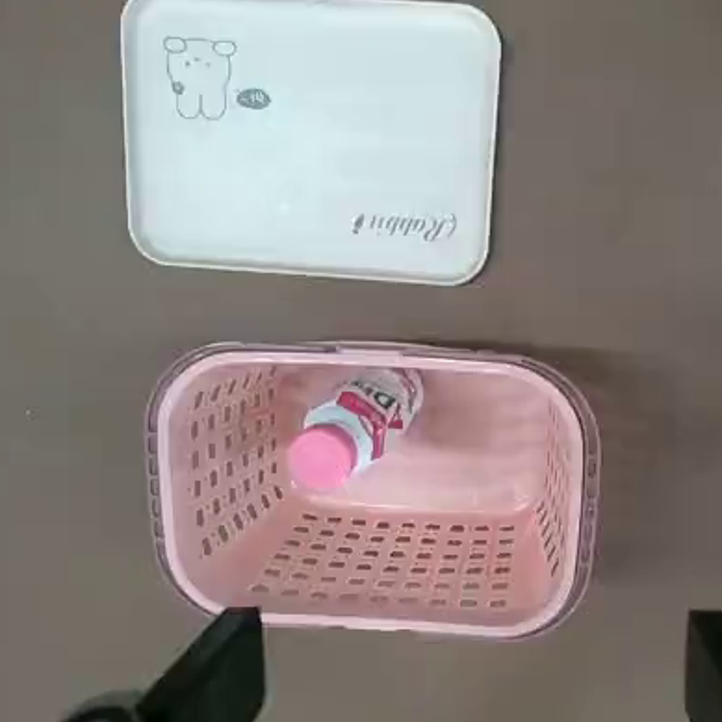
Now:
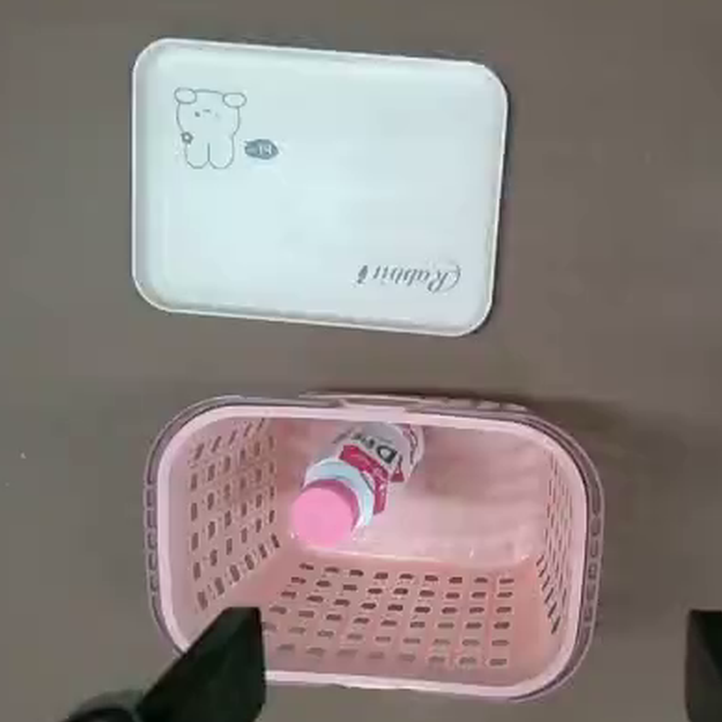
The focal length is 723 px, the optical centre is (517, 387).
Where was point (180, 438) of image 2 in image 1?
[179, 385]
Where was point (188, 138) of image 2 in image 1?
[179, 88]
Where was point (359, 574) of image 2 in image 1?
[361, 523]
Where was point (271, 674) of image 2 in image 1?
[276, 617]
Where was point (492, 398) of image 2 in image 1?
[491, 345]
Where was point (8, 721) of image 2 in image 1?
[25, 670]
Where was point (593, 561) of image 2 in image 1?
[589, 502]
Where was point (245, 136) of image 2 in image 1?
[237, 85]
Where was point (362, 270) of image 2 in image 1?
[358, 219]
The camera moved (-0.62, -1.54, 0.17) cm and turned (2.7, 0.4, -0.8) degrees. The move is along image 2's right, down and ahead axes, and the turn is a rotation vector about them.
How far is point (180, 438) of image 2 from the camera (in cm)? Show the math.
Same point in image 1: (179, 385)
Lens distortion: small
Without the rotation = (179, 385) rotated by (-2.7, -0.4, 0.8) degrees = (172, 414)
Parallax in y = 414 − 438 = -24 px
Pixels from centre = 414 − 387 = 27 px
Depth = (focal length × move down − pixels from centre × move ahead) ÷ parallax = (723 × (-1.54) − 27 × 0.17) ÷ (-24) = (-1113.42 − 4.59) ÷ (-24) = -1118.01 ÷ (-24) = 46.6 cm
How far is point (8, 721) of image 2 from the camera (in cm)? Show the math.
Same point in image 1: (25, 670)
Lens distortion: small
Without the rotation = (25, 670) rotated by (-2.7, -0.4, 0.8) degrees = (3, 704)
Parallax in y = 704 − 721 = -17 px
Pixels from centre = 704 − 387 = 317 px
Depth = (focal length × move down − pixels from centre × move ahead) ÷ parallax = (723 × (-1.54) − 317 × 0.17) ÷ (-17) = (-1113.42 − 53.89) ÷ (-17) = -1167.31 ÷ (-17) = 68.7 cm
